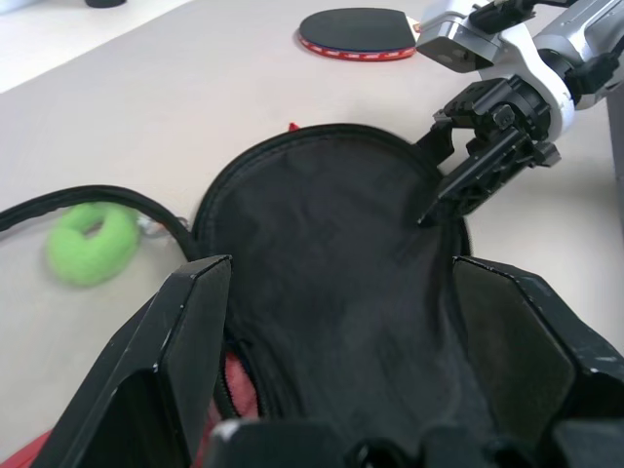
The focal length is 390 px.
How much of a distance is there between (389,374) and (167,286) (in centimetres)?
16.3

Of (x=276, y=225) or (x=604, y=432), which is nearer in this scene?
(x=604, y=432)

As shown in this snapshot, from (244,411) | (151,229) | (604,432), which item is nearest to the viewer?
(604,432)

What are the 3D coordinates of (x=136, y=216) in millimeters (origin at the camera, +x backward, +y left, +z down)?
(-263, 122, -14)

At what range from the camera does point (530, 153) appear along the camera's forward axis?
23.7 cm

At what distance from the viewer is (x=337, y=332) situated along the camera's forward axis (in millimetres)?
222

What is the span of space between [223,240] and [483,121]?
184 mm

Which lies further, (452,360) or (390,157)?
(390,157)

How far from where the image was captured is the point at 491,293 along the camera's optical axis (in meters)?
0.08

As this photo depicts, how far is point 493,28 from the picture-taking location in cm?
22.7

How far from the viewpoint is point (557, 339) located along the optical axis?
0.06 meters

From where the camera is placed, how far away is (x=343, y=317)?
0.23 m

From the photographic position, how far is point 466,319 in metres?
0.10

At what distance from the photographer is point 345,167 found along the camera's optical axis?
0.981 ft

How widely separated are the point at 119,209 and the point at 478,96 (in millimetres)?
248

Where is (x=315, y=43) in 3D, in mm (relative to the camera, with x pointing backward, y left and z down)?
(-468, -3, -239)

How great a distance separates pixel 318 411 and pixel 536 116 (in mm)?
213

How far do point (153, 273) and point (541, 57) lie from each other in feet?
0.93

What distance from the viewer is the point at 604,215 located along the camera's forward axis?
0.28m

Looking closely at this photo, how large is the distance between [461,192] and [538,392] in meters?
0.19

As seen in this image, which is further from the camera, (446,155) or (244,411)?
(446,155)

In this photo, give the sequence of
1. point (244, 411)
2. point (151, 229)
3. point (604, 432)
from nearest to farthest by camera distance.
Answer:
point (604, 432) < point (244, 411) < point (151, 229)

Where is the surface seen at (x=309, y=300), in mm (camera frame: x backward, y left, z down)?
(-235, 2, 39)
